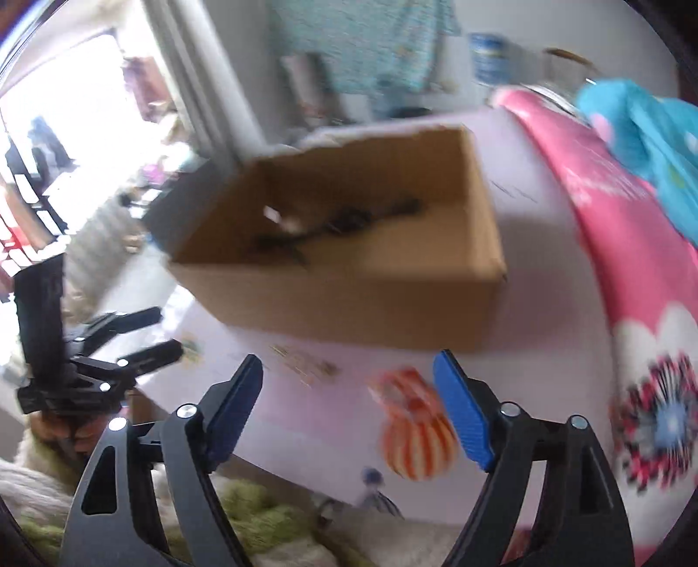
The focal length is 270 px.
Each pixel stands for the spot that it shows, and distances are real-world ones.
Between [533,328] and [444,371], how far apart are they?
0.590ft

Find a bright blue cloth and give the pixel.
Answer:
(646,140)

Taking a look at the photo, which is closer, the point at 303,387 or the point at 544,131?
the point at 303,387

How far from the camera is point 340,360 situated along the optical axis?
260 mm

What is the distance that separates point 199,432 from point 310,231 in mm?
335

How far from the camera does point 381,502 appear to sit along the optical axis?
0.544 ft

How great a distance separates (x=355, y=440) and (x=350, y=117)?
210.7 cm

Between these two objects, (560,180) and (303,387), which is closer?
(303,387)

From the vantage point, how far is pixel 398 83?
144.0 centimetres

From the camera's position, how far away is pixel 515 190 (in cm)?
32.3

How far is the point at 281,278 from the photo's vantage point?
0.603 feet

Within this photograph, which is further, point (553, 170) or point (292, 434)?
point (553, 170)

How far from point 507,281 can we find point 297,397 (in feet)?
0.823

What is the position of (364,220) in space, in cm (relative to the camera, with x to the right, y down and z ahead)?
(2.5, -9.1, 35.5)

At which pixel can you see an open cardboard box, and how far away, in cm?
(349,305), 19.4 cm

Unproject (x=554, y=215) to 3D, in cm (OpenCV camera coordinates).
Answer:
(28.7, -9.9, 27.7)

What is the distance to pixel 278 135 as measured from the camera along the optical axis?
1.610 metres

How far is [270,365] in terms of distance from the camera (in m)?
0.279

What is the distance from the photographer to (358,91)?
1562 millimetres

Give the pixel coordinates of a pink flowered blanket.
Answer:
(611, 240)
